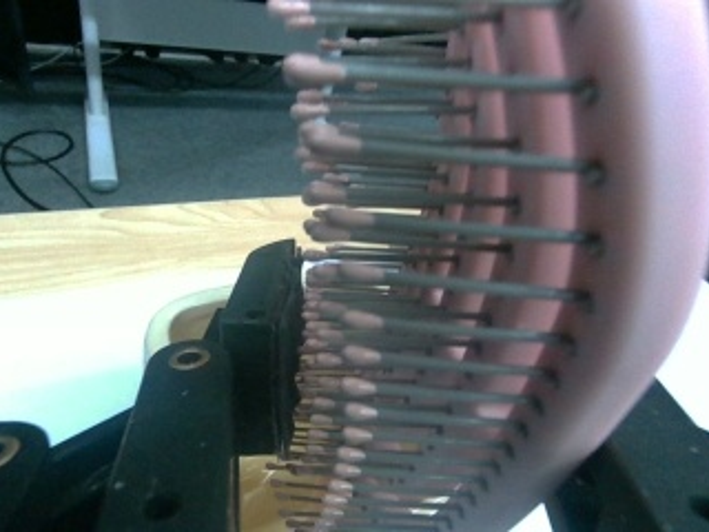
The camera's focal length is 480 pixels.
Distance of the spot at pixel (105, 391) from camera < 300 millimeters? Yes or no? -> yes
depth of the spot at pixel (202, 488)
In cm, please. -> It's roughly 4.9 centimeters from the lens.
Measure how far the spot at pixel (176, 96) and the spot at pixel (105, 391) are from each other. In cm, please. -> Just about 166.1 centimeters.
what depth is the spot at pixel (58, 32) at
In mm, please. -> Approximately 1408 millimeters.
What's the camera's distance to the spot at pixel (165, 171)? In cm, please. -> Somewhere near 134.4 centimeters.
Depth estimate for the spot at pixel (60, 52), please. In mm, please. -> About 1541 millimeters.
